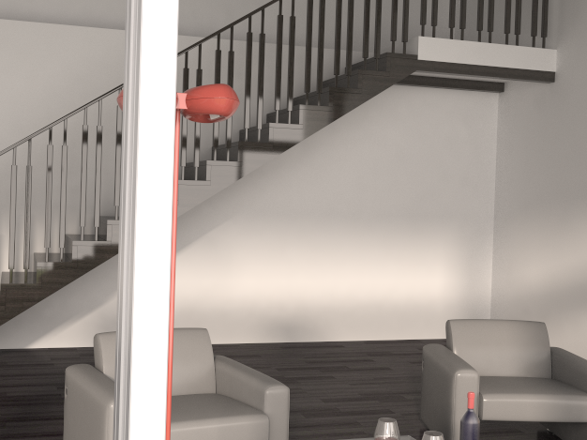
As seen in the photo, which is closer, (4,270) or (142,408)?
(142,408)

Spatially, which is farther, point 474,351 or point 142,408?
point 474,351

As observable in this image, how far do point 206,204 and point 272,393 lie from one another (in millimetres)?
4185

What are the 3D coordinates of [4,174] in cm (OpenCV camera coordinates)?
(-264, -42, 750)

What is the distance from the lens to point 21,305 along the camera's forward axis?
665 cm

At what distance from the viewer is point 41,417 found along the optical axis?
5.34 metres

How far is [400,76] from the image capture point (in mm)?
7660

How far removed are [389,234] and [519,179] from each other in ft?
4.80

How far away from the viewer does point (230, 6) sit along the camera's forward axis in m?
9.15

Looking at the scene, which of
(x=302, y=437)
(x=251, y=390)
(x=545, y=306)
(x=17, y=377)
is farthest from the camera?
(x=545, y=306)

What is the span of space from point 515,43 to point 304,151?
2.57 meters

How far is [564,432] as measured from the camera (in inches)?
203

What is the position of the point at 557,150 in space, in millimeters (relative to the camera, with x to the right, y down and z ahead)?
(2567, -676, 8140)

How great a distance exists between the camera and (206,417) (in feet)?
13.0

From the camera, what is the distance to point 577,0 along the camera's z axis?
7.90m

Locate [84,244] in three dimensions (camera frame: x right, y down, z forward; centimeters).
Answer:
(-171, 20, 679)

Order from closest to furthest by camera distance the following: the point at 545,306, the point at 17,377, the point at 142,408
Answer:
the point at 142,408, the point at 17,377, the point at 545,306

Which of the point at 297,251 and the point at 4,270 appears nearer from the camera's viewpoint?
the point at 4,270

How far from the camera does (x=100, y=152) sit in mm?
6811

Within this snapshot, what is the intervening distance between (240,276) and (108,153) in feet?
5.79

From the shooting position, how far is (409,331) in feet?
29.2

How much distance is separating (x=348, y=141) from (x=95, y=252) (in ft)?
9.90

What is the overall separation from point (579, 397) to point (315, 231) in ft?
13.5
